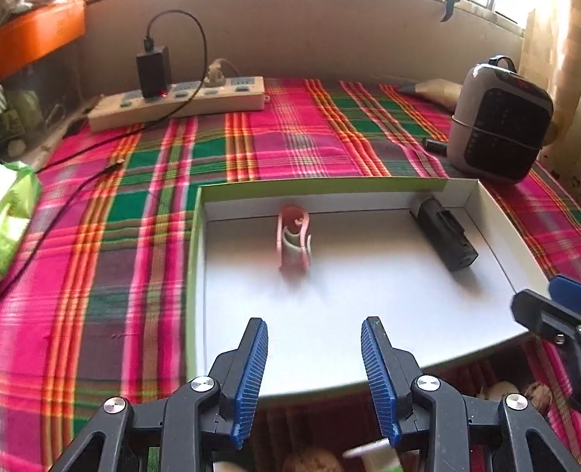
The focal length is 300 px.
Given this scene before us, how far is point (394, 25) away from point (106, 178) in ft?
1.709

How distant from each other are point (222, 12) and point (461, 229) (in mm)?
492

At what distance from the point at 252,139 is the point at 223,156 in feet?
0.142

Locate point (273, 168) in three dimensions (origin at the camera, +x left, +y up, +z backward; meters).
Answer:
(0.017, 0.065, -0.283)

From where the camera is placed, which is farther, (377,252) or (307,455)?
(377,252)

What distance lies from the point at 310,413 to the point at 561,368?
7.90 inches

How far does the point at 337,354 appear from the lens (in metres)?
0.164

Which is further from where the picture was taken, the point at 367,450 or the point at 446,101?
the point at 446,101

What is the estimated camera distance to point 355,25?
0.434 metres

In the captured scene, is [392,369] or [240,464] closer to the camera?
[392,369]

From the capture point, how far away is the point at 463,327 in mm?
176

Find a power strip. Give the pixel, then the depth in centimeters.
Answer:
(173, 100), 34.8 centimeters

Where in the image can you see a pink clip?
[293, 239]

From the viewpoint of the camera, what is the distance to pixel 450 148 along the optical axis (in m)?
0.299

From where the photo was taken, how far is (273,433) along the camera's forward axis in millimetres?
133

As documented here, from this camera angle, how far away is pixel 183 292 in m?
0.189

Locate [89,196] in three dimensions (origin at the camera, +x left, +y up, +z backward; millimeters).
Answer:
(200, 41, -251)

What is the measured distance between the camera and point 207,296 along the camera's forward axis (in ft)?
0.610

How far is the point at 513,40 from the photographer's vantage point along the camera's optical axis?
1.385 feet
